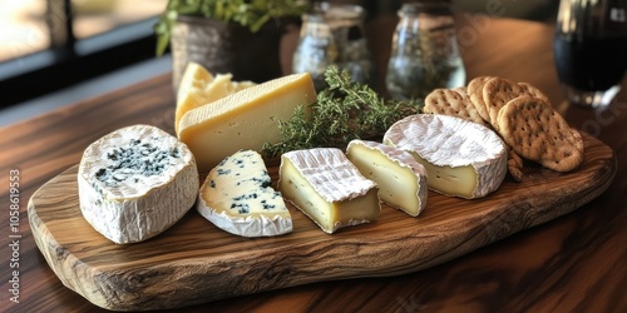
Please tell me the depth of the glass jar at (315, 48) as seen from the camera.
132.6 centimeters
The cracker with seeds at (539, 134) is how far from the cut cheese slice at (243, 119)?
25.6 centimeters
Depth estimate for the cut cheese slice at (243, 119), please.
111.1 centimeters
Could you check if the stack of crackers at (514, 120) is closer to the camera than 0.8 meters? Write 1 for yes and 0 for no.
0
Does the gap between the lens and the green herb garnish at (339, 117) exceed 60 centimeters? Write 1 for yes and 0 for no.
1
